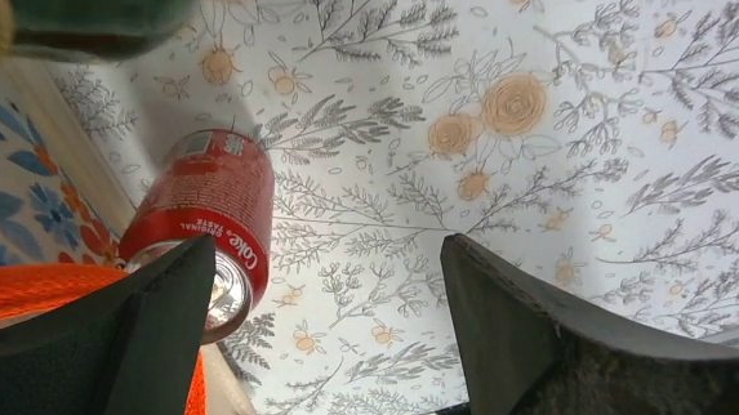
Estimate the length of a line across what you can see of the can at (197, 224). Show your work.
Real size ≈ 6.2 cm
Edges: (145, 196), (268, 263)
Size in pixels = sqrt((268 - 145)^2 + (263 - 196)^2) = 140 px
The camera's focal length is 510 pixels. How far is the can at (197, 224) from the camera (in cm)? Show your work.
Distance = focal length * real size / size in pixels = 510 * 6.2 / 140 = 22.6 cm
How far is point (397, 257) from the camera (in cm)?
34.6
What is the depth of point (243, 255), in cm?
20.7
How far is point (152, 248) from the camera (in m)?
0.20
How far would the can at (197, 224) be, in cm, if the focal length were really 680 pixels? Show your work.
Distance = focal length * real size / size in pixels = 680 * 6.2 / 140 = 30.1 cm
